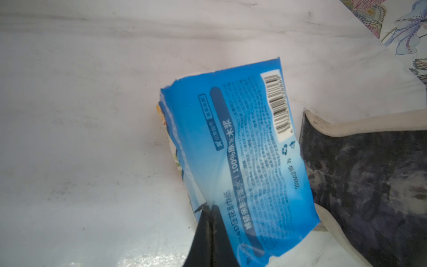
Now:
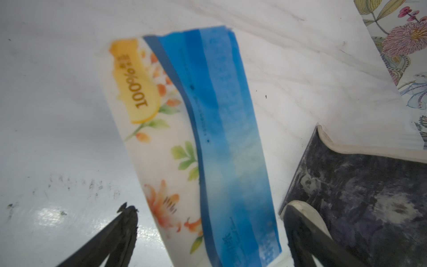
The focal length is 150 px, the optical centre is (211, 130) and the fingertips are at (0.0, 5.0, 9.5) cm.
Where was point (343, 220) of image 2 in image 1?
[358, 218]
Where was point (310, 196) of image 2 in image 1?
[317, 192]
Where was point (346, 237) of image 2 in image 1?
[367, 237]
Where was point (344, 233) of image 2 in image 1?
[363, 233]
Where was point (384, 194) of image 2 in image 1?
[397, 176]
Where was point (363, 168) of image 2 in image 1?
[366, 148]
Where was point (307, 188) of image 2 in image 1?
[312, 183]
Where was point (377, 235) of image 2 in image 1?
[400, 233]
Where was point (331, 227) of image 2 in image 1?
[347, 227]
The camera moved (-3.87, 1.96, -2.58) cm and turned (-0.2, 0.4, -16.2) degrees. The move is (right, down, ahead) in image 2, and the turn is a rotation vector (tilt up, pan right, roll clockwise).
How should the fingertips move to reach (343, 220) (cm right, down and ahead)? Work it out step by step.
Match in image 1: (358, 218)
Lens distortion: small
Without the rotation = (358, 218) rotated by (0.2, -0.4, 16.2) degrees = (326, 254)
Disparity in y = 254 − 220 = 34 px
Pixels from centre = 254 − 130 = 124 px
Depth = (focal length × move down − pixels from centre × move ahead) / disparity = (150 × 1.96 − 124 × (-2.58)) / 34 = (294 − (-319.92)) / 34 = 613.92 / 34 = 18.1 cm
Right of the camera ≈ 16.0 cm
Down from the camera ≈ 10.2 cm
From the fingertips = (right, down, depth) − fingertips = (16.0, 10.2, 18.1) − (0.0, 5.0, 9.5) = (16.0, 5.2, 8.6) cm
Would closing now pinch that exact spot? no
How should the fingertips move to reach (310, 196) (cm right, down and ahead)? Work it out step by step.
Match in image 1: (317, 192)
Lens distortion: small
Without the rotation = (317, 192) rotated by (0.2, -0.4, 16.2) degrees = (294, 218)
Disparity in y = 218 − 196 = 22 px
Pixels from centre = 218 − 130 = 88 px
Depth = (focal length × move down − pixels from centre × move ahead) / disparity = (150 × 1.96 − 88 × (-2.58)) / 22 = (294 − (-227.04)) / 22 = 521.04 / 22 = 23.7 cm
Right of the camera ≈ 15.6 cm
Down from the camera ≈ 9.8 cm
From the fingertips = (right, down, depth) − fingertips = (15.6, 9.8, 23.7) − (0.0, 5.0, 9.5) = (15.6, 4.8, 14.2) cm
Would closing now pinch that exact spot? no
